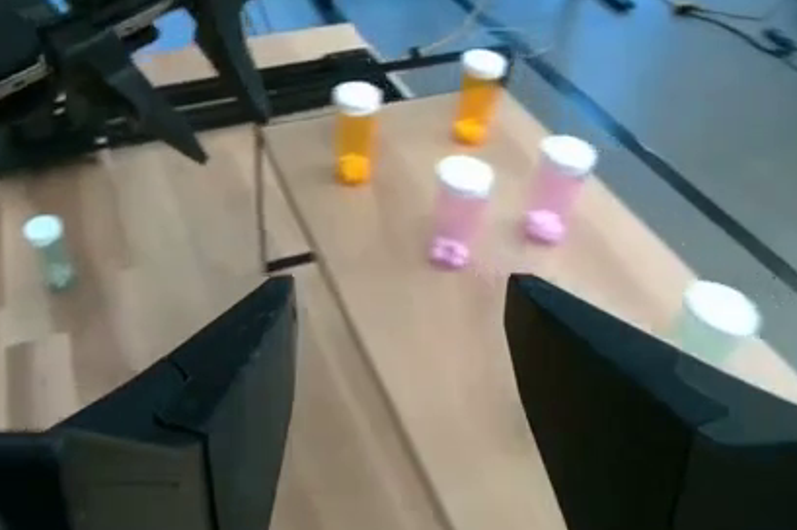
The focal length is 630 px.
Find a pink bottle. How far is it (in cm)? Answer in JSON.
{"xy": [566, 164], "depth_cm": 33.5}
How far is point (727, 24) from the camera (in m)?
2.871
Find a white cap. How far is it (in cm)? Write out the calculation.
Location: (466, 174)
Endpoints: (439, 176), (493, 176)
Size in the image = 493 − 439 = 54 px
Physical size ≈ 2.8 cm
Distance = focal length × physical size / size in the image = 630 × 2.8 / 54 = 32.7 cm
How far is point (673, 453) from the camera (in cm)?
6.1
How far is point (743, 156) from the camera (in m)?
2.111
